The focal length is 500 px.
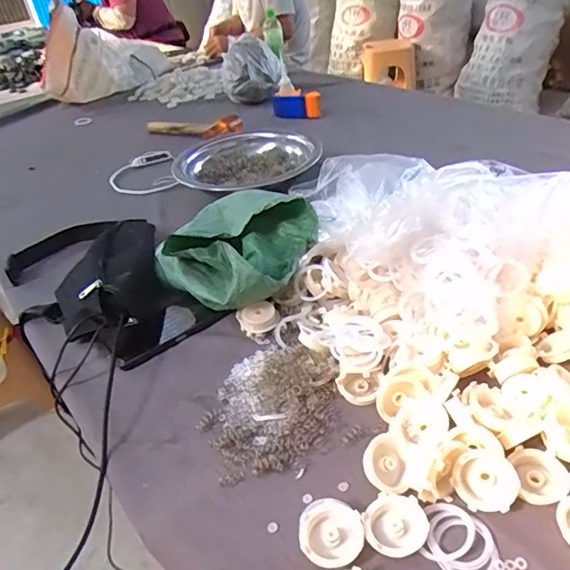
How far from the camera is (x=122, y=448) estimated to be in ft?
1.84

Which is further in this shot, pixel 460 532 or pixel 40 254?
pixel 40 254

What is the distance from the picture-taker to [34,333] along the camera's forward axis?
2.643 ft

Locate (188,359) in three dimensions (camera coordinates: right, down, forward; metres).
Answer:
(-0.130, 0.101, 0.679)

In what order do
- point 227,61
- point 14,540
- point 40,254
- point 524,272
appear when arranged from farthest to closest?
1. point 227,61
2. point 14,540
3. point 40,254
4. point 524,272

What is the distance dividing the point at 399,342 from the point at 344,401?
0.10m

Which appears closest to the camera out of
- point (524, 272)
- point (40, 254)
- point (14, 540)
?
point (524, 272)

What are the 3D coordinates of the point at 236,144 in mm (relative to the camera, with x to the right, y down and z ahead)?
(-110, -318, 1150)

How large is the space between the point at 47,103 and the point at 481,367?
197.6 centimetres

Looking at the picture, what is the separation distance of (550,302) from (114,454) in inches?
20.88

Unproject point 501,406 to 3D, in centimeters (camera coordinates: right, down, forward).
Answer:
(22.3, 12.5, 50.9)

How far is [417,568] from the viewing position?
409 mm

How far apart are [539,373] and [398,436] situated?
16.6cm

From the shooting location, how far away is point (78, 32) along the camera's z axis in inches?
68.33

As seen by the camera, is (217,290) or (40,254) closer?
(217,290)

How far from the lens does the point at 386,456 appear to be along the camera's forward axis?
1.546ft

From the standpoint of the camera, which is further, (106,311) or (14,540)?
(14,540)

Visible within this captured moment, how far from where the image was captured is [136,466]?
1.770 feet

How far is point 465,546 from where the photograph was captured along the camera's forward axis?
16.30 inches

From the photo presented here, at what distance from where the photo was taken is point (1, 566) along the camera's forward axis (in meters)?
1.24

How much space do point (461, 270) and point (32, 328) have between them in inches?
25.52

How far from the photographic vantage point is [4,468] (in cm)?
145.8

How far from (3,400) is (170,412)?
1.14 m
